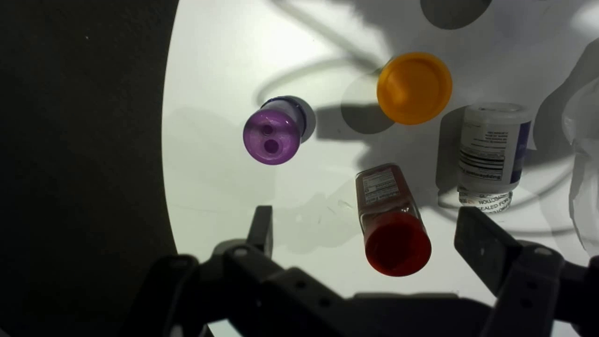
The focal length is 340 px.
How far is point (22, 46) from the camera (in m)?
1.157
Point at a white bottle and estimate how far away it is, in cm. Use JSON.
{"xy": [496, 127], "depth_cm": 25.5}
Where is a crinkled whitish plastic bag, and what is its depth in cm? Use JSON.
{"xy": [581, 111], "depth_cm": 28.5}
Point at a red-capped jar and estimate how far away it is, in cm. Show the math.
Position in the image: (396, 238)
Opposite edges: (362, 230), (418, 212)
Span in pixels = sqrt((418 - 362)^2 + (230 - 212)^2) = 59 px
Real span ≈ 4.3 cm
Distance from the camera = focal length * real span / span in pixels = 340 * 4.3 / 59 = 24.8 cm
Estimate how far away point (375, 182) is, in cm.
29.6
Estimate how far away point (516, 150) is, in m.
0.258
